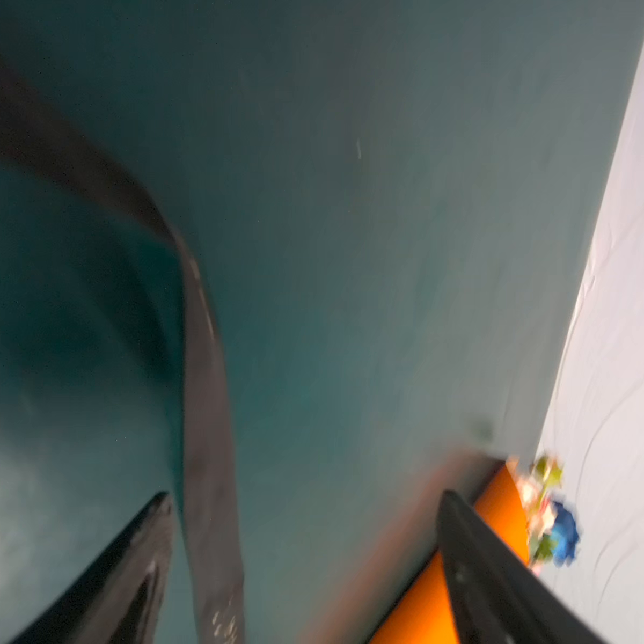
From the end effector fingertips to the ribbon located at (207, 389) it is 5.1 centimetres.
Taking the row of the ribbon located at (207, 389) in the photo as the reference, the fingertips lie below it.
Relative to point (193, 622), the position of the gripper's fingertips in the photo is higher.
